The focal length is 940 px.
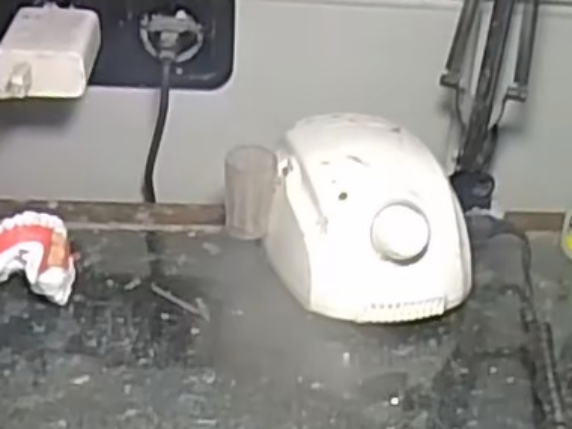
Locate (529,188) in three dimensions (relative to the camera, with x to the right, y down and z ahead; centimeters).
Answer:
(17.7, -1.9, 67.7)

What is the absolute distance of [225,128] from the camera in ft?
2.14

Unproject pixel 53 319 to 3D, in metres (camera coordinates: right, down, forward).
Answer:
(-0.127, 0.058, 0.521)

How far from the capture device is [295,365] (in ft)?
1.62

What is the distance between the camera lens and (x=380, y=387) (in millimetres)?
480

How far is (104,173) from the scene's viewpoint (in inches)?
26.44

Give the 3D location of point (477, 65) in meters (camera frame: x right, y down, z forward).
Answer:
(0.119, -0.092, 0.575)

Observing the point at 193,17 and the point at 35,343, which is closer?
the point at 35,343

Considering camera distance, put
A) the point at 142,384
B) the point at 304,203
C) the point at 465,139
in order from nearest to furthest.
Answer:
the point at 142,384 < the point at 304,203 < the point at 465,139

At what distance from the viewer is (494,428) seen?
1.503 feet

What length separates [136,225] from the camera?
0.62 metres

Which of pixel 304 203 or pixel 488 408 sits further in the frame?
pixel 304 203

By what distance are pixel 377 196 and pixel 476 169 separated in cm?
11.8

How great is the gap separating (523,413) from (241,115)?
289 mm

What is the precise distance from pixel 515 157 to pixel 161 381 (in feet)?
1.08

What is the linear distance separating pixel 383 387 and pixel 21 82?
0.870 feet

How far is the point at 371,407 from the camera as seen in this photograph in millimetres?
466

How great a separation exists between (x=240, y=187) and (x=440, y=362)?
15.5cm

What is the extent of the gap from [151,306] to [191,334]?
0.116 ft

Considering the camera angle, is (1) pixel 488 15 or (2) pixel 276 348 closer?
(2) pixel 276 348

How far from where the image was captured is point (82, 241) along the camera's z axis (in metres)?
0.59

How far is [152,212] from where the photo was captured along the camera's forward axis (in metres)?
0.64

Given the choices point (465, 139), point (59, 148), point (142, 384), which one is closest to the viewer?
point (142, 384)
